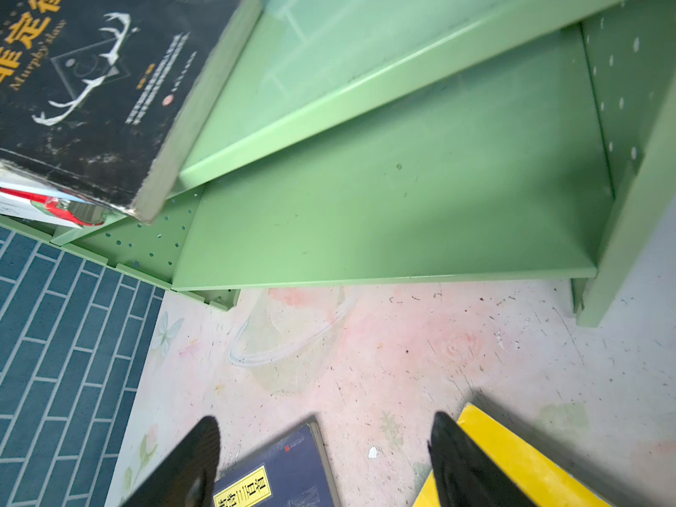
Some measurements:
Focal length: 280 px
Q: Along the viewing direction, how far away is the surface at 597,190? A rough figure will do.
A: Depth: 0.18 m.
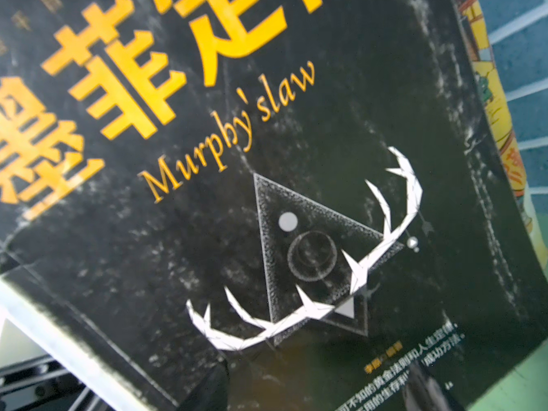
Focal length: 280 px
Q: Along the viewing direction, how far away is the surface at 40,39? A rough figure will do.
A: Depth: 0.09 m.
